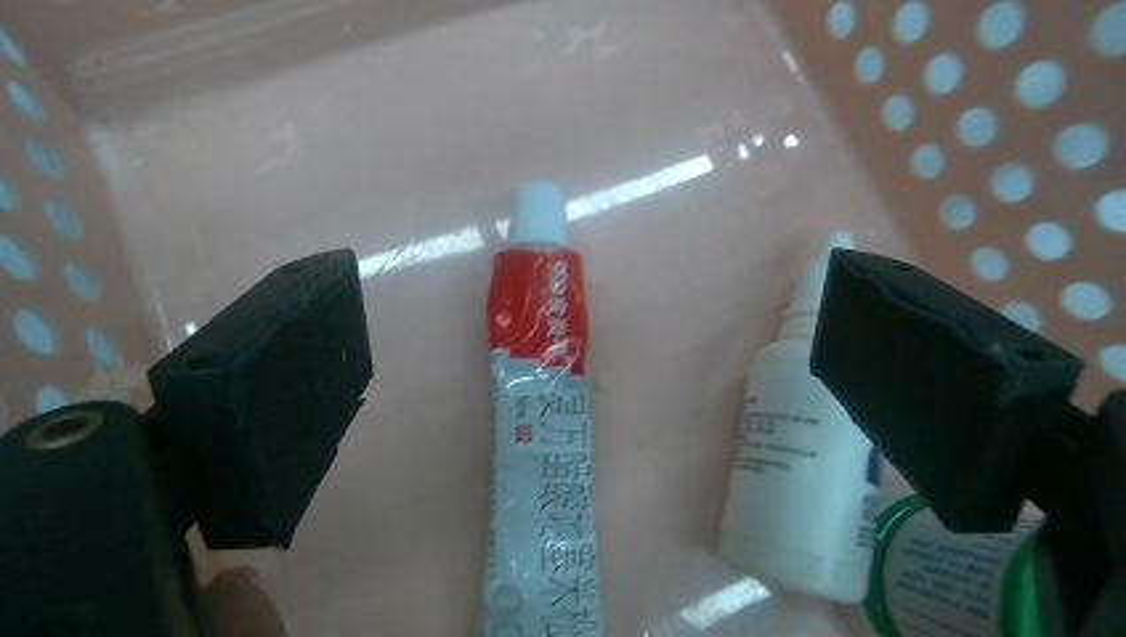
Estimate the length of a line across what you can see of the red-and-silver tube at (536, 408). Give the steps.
True size ≈ 2.2 cm
Edge pixels: (492, 408), (590, 408)
Size in the image = 590 - 492 = 98 px
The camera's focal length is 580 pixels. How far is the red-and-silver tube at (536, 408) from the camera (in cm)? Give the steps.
Depth = focal length × true size / size in the image = 580 × 2.2 / 98 = 13.0 cm
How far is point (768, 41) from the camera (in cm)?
17.5
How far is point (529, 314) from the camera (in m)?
0.131
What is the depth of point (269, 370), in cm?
7.1
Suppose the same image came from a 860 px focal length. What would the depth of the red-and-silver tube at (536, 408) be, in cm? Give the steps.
Depth = focal length × true size / size in the image = 860 × 2.2 / 98 = 19.3 cm
